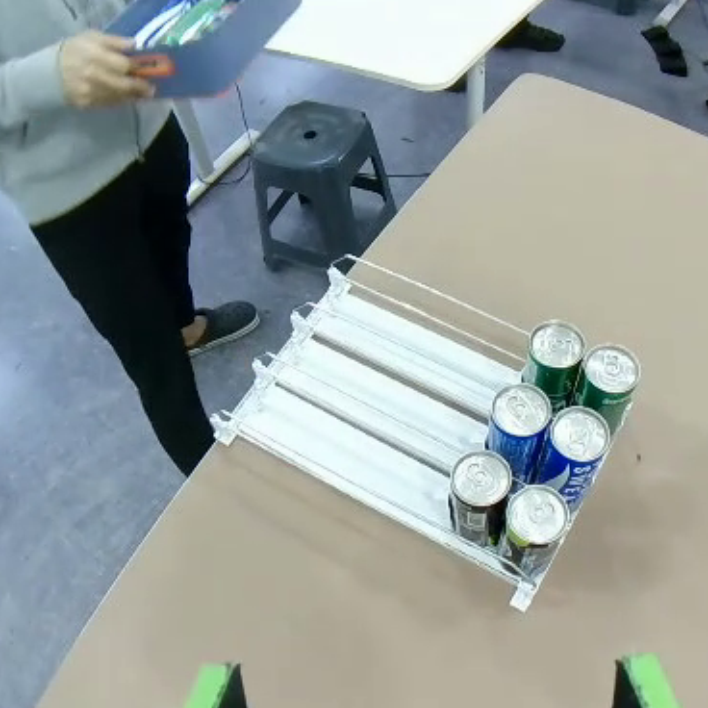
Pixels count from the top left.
- How wide should I open the fingers to get around the dark can located at (481, 472)?
a. 8.9 cm
b. 4.6 cm
c. 33.1 cm
d. 17.2 cm
- b. 4.6 cm
